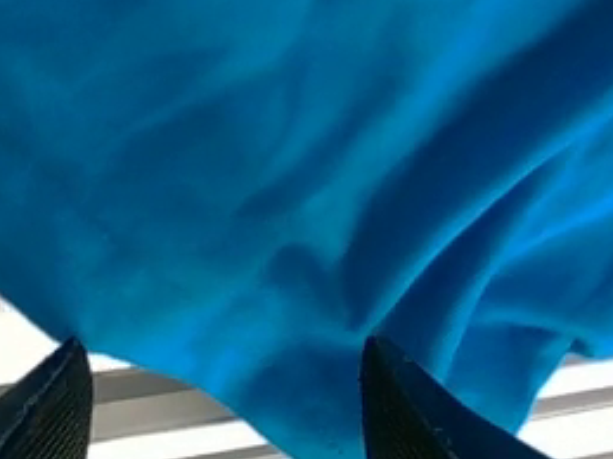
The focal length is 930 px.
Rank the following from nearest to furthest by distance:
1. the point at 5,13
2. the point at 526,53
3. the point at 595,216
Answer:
the point at 5,13 < the point at 526,53 < the point at 595,216

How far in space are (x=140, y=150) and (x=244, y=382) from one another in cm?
5.6

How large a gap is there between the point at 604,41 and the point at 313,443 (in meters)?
0.091

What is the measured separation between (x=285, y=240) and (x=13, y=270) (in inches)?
1.71

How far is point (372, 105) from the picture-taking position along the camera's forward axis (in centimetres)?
13.7

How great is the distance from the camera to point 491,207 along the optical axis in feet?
0.510

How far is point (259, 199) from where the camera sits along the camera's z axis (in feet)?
0.473

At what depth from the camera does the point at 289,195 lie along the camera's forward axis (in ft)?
0.475

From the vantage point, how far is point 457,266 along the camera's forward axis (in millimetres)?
159

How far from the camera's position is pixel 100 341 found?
155 millimetres

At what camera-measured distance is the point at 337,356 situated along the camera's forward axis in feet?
0.552

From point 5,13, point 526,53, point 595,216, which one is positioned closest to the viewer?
point 5,13

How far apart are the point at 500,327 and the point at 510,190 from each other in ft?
0.114

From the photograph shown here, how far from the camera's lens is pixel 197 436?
189 mm

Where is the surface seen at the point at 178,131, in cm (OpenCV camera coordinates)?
(-1.8, -1.4, 13.2)

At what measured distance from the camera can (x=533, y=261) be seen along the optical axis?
170 millimetres

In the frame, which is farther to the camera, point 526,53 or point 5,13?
point 526,53

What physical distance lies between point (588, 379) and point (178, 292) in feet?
0.351

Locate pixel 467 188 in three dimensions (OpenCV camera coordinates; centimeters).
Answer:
(2.5, -0.6, 14.6)

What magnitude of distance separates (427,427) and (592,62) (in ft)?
0.209

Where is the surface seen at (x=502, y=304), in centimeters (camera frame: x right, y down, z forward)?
(3.6, 1.4, 17.3)

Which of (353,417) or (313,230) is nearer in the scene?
(313,230)
